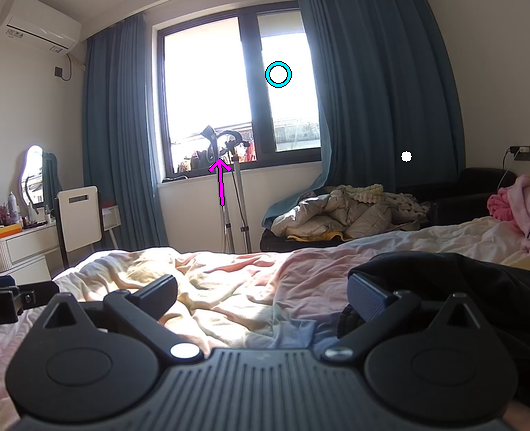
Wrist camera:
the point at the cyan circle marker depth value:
5.9 ft
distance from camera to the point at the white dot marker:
5.3 ft
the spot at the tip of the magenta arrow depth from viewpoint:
4.9 ft
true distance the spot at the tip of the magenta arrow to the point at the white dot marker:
4.2 ft
